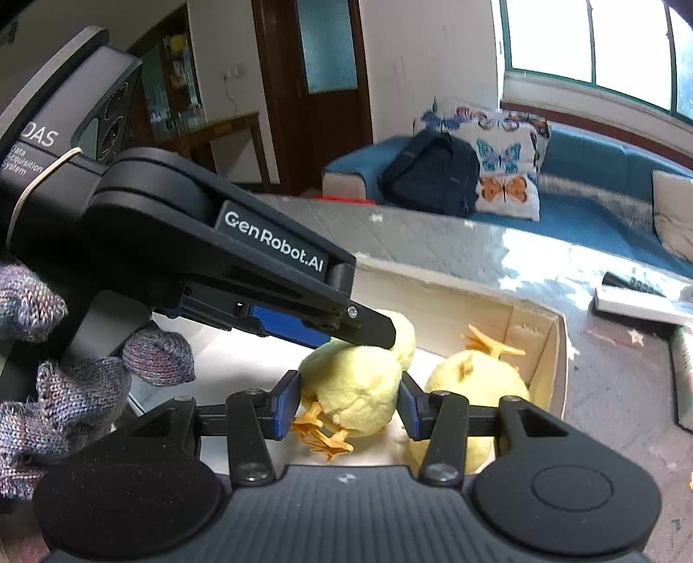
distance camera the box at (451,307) around 21.7 cm
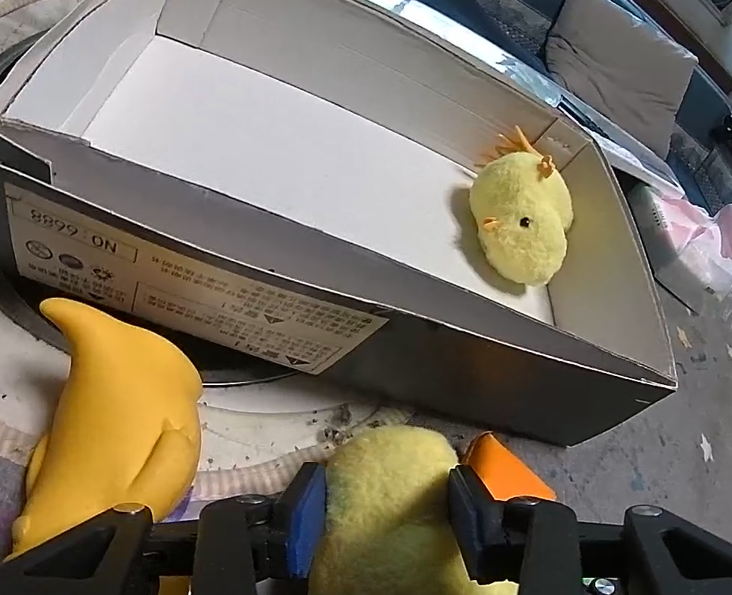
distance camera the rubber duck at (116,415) around 12.5 cm
